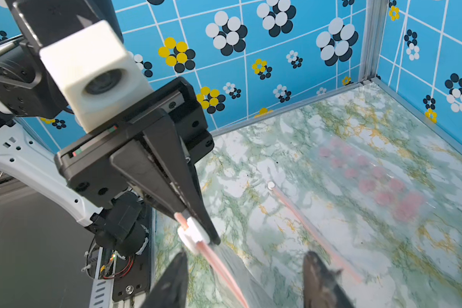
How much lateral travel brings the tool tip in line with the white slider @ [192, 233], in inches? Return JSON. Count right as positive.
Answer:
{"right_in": -1.1}
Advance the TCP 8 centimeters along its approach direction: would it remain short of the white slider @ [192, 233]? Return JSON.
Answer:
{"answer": false}
